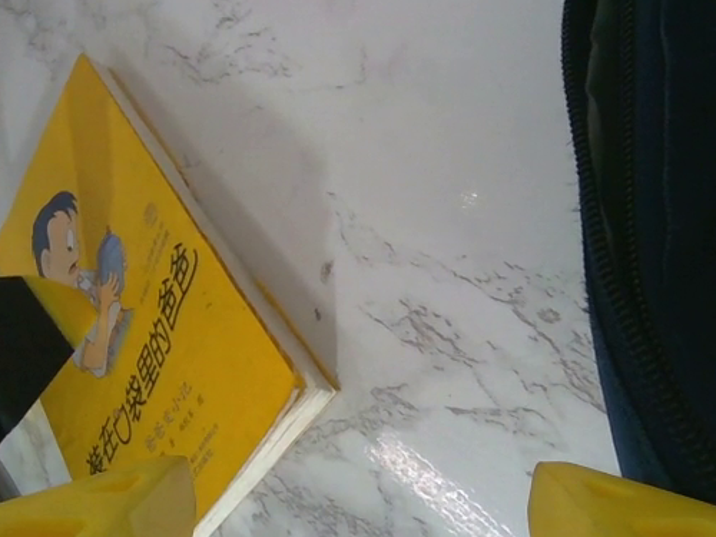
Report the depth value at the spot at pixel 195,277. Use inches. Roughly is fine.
8 inches
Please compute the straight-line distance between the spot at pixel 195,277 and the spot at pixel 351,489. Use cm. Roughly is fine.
9 centimetres
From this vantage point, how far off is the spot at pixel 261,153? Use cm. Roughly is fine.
22 centimetres
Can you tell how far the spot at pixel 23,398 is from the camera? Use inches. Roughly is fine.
8 inches
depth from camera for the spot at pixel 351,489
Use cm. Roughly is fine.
19 centimetres
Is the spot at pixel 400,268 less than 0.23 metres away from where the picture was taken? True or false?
true
